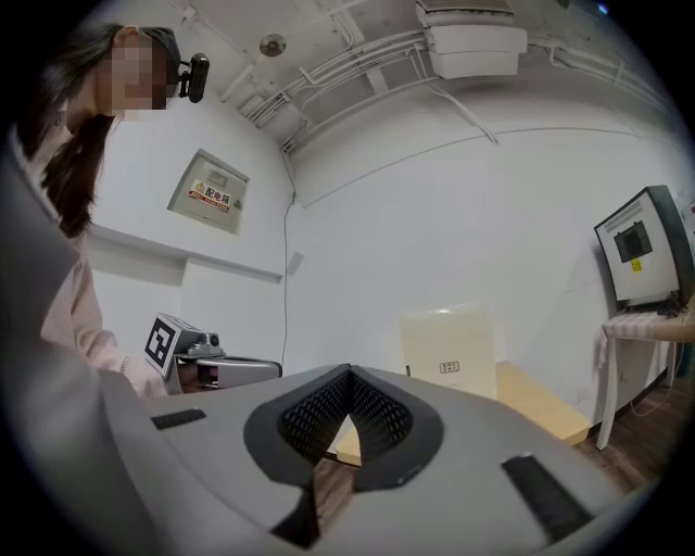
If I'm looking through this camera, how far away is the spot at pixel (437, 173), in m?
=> About 0.849 m.
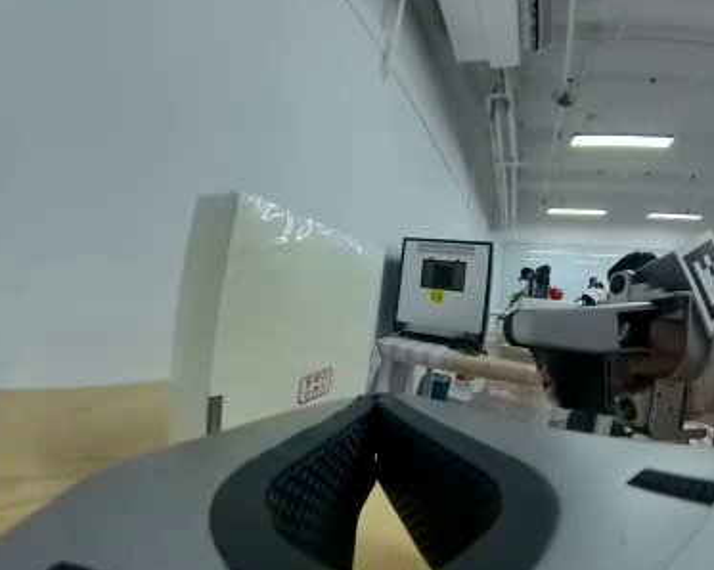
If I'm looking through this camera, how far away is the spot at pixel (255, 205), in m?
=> About 0.187 m.
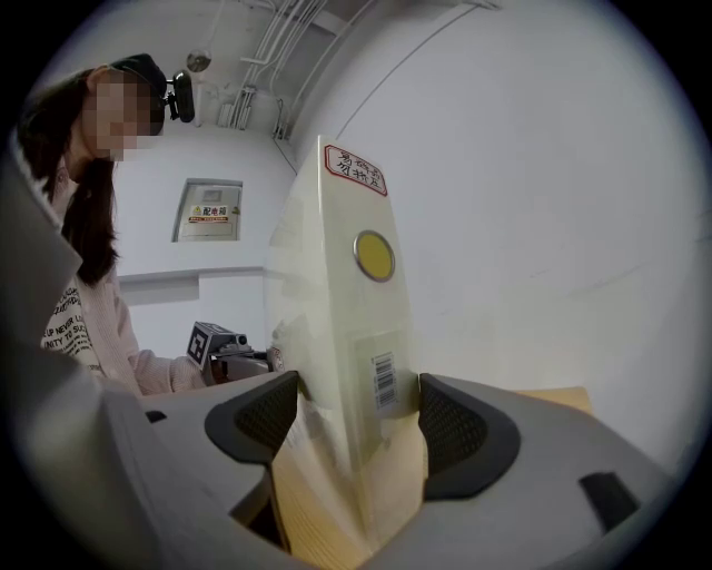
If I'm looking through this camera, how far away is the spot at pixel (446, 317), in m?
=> About 0.477 m.
